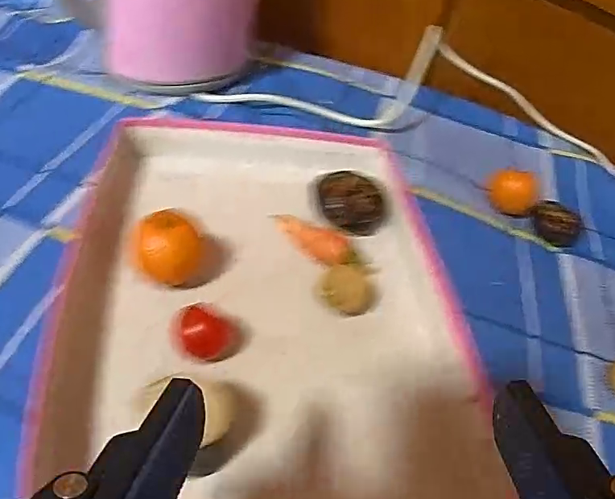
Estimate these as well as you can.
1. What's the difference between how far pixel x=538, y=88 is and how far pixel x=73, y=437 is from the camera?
0.33 metres
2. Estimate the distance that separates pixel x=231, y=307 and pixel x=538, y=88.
0.45 metres
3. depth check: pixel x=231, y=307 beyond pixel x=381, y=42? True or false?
False
